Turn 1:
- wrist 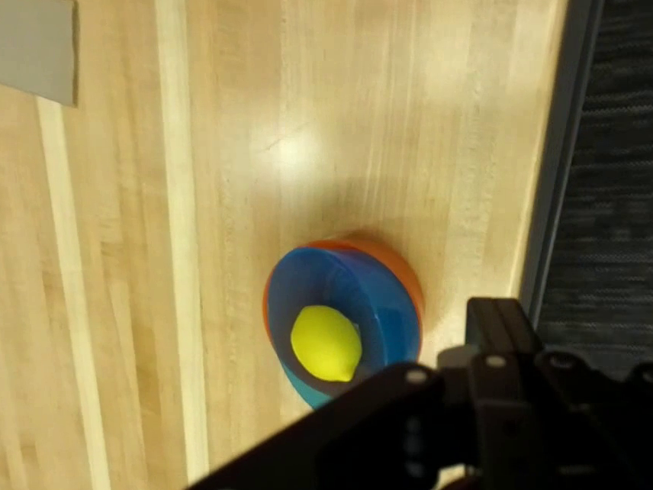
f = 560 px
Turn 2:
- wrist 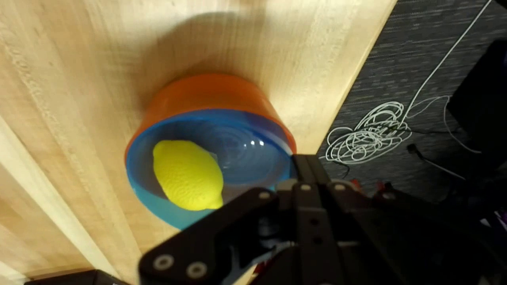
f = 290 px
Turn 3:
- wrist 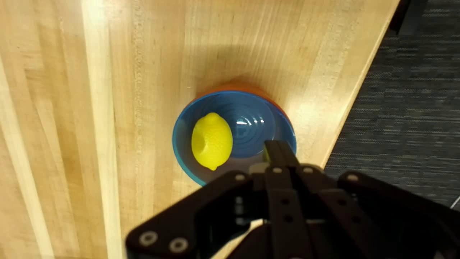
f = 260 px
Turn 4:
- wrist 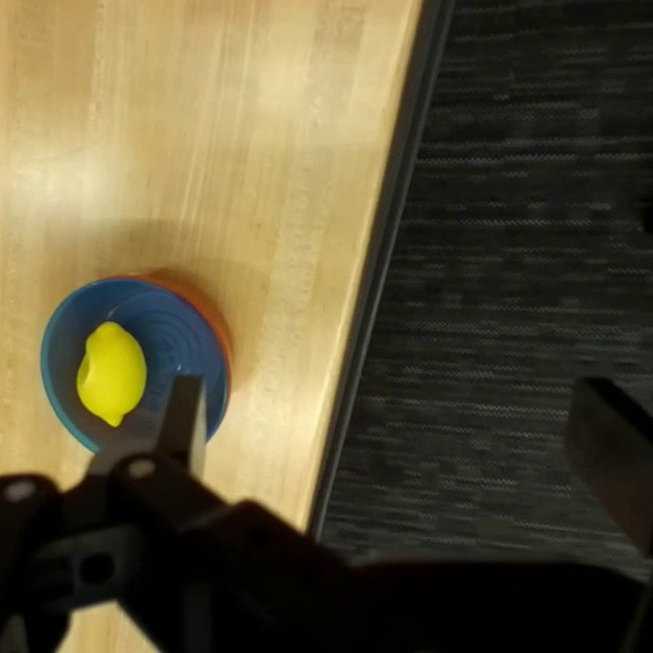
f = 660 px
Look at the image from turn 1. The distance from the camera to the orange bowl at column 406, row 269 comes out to 38.6 cm.
